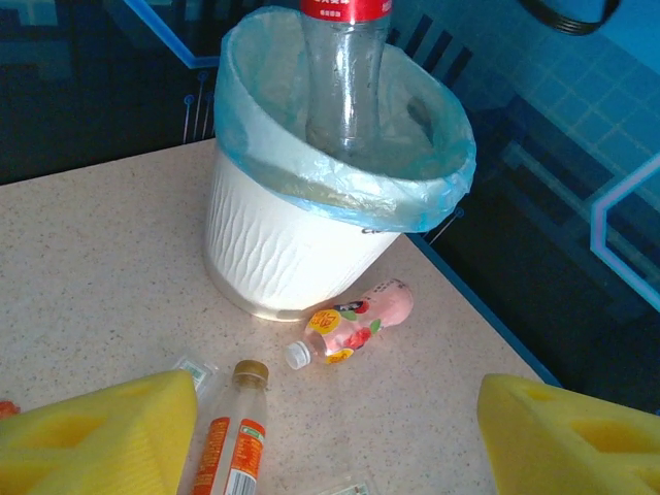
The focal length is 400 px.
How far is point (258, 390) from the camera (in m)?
0.440
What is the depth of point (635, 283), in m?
0.558
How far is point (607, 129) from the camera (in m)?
0.516
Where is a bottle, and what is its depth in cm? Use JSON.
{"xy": [337, 330], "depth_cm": 49.8}
